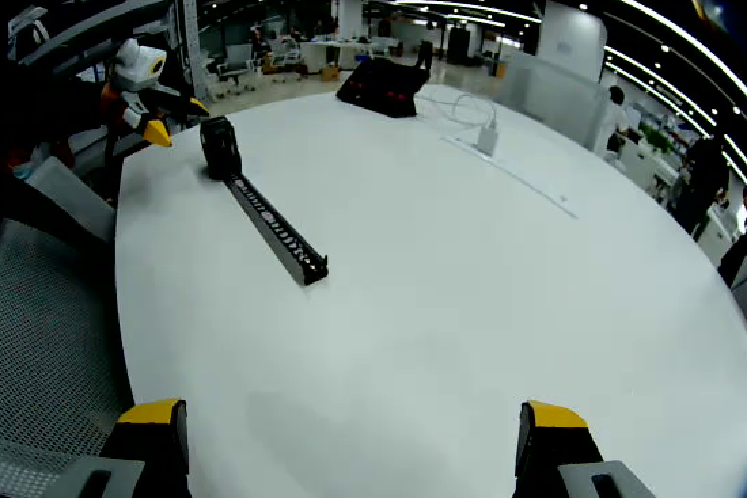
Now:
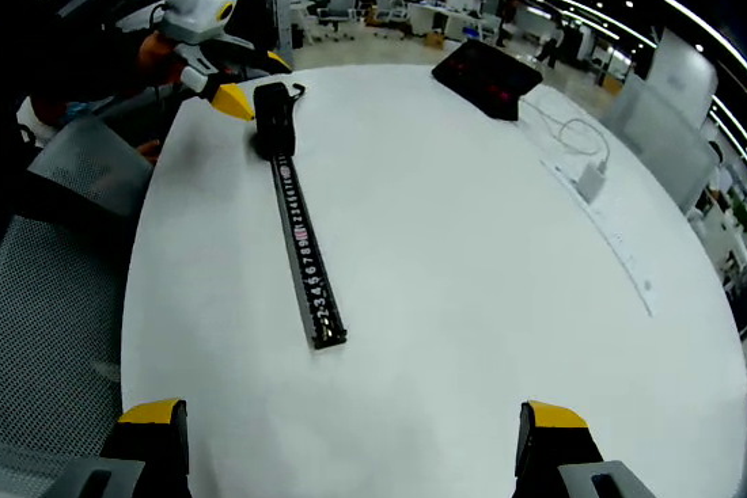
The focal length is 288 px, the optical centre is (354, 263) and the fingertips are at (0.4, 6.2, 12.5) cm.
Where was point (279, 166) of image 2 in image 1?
[233, 181]
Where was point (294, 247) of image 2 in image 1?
[265, 226]
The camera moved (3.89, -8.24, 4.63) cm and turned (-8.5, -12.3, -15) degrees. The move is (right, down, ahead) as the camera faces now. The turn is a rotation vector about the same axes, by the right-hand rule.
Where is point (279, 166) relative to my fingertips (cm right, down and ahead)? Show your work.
In image 1: (233, 181)
Lens distortion: too large to triangulate
Estimated depth ≈ 30.9 cm
Right of the camera ≈ -8.6 cm
Down from the camera ≈ -11.2 cm
From the fingertips = (right, down, depth) - fingertips = (-8.6, -11.2, 30.9) - (0.4, 6.2, 12.5) = (-9.0, -17.4, 18.4) cm
Between the fingers? no
